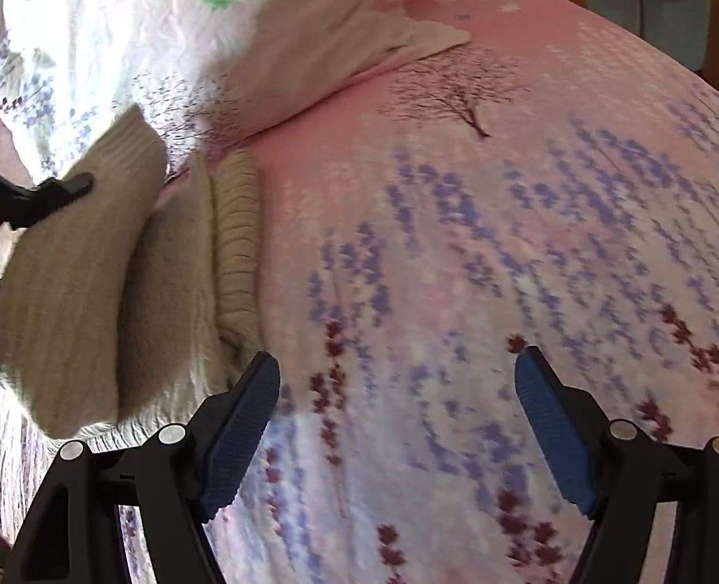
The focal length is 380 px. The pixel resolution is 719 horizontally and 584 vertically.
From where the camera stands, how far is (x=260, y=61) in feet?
0.816

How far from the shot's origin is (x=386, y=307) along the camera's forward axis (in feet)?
0.611

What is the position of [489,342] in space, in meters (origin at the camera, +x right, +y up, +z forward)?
(0.055, -0.022, 0.156)

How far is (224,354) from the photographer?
0.196 meters

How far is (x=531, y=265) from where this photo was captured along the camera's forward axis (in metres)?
0.164

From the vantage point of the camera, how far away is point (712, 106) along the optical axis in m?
0.147

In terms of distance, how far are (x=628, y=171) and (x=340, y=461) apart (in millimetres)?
206

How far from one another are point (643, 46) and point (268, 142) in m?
0.327

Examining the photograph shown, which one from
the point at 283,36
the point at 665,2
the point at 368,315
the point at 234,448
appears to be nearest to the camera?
the point at 234,448

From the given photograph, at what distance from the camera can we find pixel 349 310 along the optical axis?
19.5 cm

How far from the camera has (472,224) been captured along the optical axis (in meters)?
0.187

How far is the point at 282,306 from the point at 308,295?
1.8cm

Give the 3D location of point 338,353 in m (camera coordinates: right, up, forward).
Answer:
(-0.010, -0.030, 0.186)

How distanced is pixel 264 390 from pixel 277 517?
0.098m

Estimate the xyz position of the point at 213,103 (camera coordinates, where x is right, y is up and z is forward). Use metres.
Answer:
(-0.122, 0.148, 0.267)

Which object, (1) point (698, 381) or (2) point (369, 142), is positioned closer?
(1) point (698, 381)

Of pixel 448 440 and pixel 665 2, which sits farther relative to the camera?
pixel 665 2

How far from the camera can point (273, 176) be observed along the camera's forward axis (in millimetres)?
278

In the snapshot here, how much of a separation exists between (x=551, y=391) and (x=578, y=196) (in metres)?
0.127

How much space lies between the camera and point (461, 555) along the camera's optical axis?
12.0cm

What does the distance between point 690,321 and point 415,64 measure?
28.1 centimetres

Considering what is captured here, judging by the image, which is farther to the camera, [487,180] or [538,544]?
[487,180]

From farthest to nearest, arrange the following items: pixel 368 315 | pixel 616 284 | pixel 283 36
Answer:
pixel 283 36, pixel 368 315, pixel 616 284
